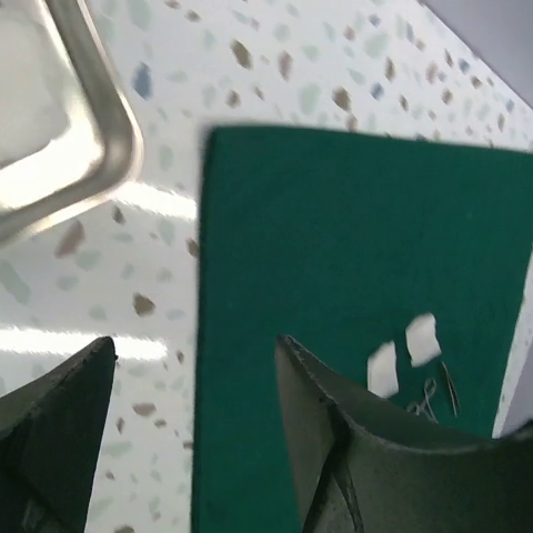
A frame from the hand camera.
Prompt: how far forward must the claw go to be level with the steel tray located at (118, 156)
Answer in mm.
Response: ~152 mm.

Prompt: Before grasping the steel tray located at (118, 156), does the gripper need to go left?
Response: Yes.

